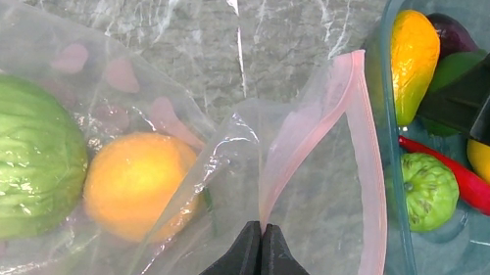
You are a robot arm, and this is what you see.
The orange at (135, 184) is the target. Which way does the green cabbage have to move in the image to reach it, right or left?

right

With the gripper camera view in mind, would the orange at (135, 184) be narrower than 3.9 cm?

no

